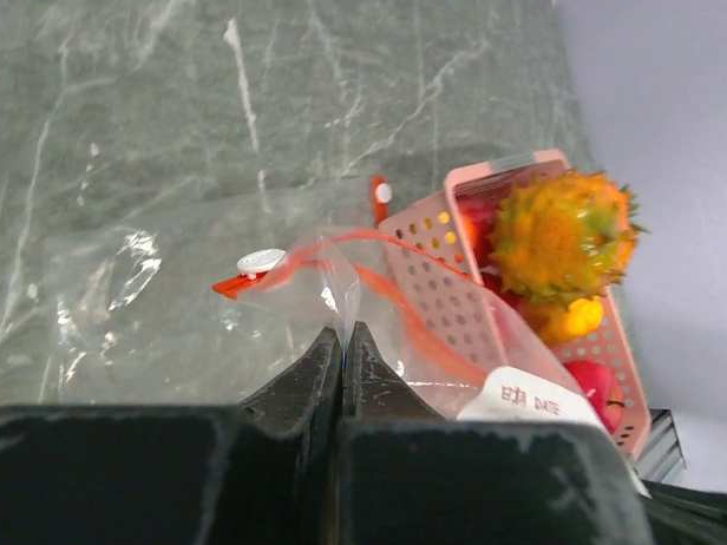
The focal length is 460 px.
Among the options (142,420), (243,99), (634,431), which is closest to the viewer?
(142,420)

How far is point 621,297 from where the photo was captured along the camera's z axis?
69.4cm

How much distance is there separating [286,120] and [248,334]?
16.0 cm

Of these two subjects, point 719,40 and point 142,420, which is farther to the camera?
point 719,40

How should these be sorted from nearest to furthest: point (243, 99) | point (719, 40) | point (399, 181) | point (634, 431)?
point (243, 99) → point (399, 181) → point (634, 431) → point (719, 40)

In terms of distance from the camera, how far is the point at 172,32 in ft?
0.97

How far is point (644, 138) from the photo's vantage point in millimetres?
711

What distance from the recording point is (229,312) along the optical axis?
0.925 ft

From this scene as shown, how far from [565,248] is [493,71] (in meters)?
0.36

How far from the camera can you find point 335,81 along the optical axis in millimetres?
384

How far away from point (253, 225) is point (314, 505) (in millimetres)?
258

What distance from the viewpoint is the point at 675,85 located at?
0.68 metres

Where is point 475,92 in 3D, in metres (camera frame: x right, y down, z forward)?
(0.128, -0.206, 0.528)

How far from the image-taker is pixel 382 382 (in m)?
0.09

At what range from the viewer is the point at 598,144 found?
2.505 ft

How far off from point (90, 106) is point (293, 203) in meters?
0.13

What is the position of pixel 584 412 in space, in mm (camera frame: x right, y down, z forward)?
(90, 57, 186)

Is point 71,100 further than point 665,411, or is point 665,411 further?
point 665,411

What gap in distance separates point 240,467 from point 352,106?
38.4cm

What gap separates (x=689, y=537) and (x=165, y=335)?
0.26 m

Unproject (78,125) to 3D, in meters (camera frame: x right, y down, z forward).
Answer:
(-0.153, -0.079, 0.248)

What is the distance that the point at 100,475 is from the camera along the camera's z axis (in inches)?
1.25

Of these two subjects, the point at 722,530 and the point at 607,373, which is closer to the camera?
the point at 722,530
